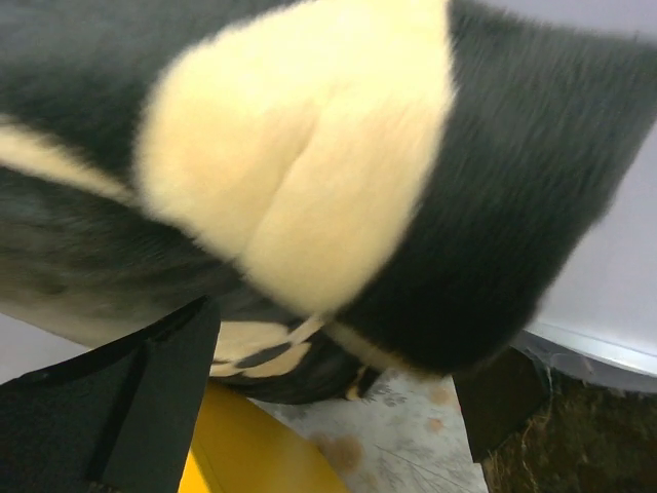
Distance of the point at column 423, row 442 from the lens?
about 484 millimetres
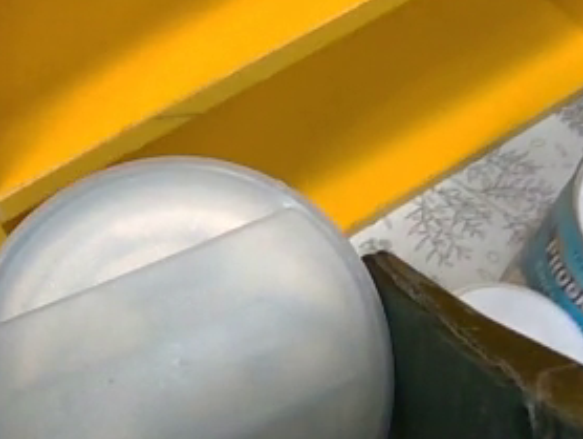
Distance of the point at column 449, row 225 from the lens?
about 433 millimetres
